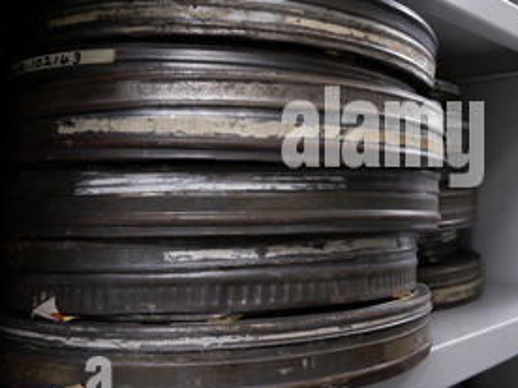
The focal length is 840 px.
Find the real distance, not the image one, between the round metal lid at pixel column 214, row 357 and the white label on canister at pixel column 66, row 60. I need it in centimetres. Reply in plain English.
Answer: About 20.7 centimetres, straight-line.
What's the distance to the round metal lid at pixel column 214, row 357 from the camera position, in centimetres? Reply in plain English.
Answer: The camera is 50.6 centimetres from the round metal lid at pixel column 214, row 357.
